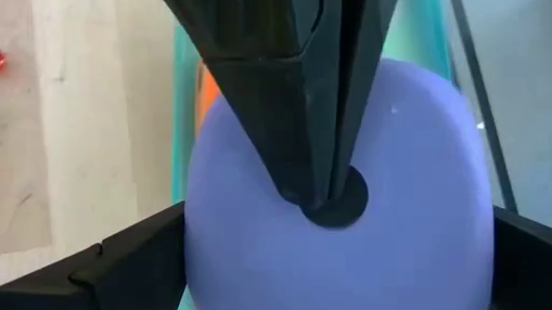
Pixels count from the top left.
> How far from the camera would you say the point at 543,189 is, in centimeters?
151.6 centimeters.
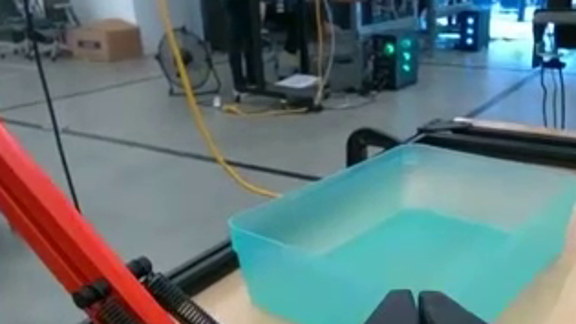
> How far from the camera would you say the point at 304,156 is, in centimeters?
343.2 centimeters.
